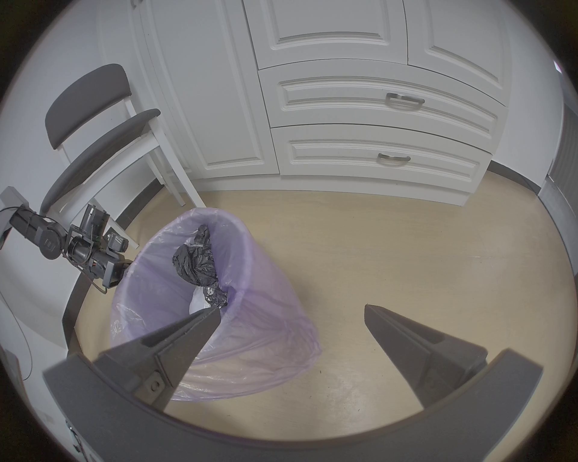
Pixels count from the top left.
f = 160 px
[INFO] the point at (x=225, y=162) vs the point at (x=287, y=245) nearer camera: the point at (x=287, y=245)
[INFO] the point at (x=202, y=166) depth estimate: 25in
[INFO] direct distance the point at (x=284, y=221)–the point at (x=287, y=245): 4in
[INFO] depth at the point at (x=413, y=308): 11in
[INFO] distance from camera to the point at (x=398, y=253): 15in
[INFO] distance camera to the point at (x=284, y=221): 21in
[INFO] the point at (x=375, y=159) depth estimate: 17in
[INFO] straight-line distance the point at (x=398, y=253) to the point at (x=225, y=162): 28in
